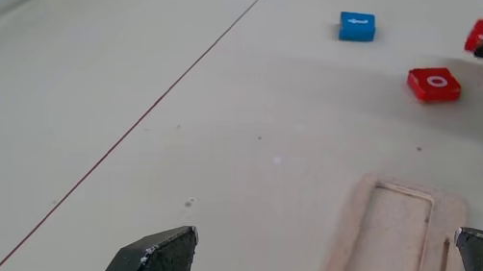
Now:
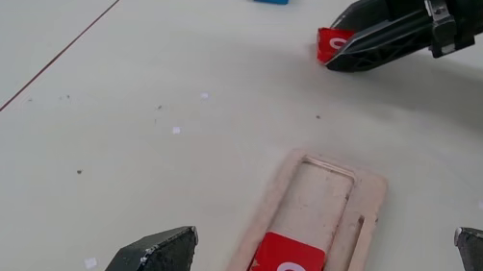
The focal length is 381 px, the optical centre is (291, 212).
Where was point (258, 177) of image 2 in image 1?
[331, 202]
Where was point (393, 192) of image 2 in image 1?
[473, 212]
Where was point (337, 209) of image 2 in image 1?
[419, 233]
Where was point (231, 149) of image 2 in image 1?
[300, 175]
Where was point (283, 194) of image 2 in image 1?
[362, 219]
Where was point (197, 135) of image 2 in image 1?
[264, 163]
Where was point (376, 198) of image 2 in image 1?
[459, 219]
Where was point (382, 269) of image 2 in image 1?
out of view
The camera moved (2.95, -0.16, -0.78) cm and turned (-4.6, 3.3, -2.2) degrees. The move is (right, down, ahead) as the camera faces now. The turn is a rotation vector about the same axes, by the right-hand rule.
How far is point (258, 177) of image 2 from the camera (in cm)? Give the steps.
Match in image 1: (331, 202)
Lens distortion: small
With the camera's turn undone = (331, 202) rotated by (4.6, -3.3, 2.2) degrees = (310, 172)
Shift in x = 310 - 258 = 52 px
Pixels from centre = 310 - 291 = 19 px
Depth = (focal length * move right - pixels from centre * move ahead) / shift = (381 * 2.95 - 19 * (-0.78)) / 52 = (1123.95 - (-14.82)) / 52 = 1138.77 / 52 = 21.9 cm
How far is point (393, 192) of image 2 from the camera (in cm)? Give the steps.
Match in image 1: (473, 212)
Lens distortion: small
With the camera's turn undone = (473, 212) rotated by (4.6, -3.3, 2.2) degrees = (448, 188)
Shift in x = 448 - 393 = 55 px
Pixels from centre = 448 - 291 = 157 px
Depth = (focal length * move right - pixels from centre * move ahead) / shift = (381 * 2.95 - 157 * (-0.78)) / 55 = (1123.95 - (-122.46)) / 55 = 1246.41 / 55 = 22.7 cm
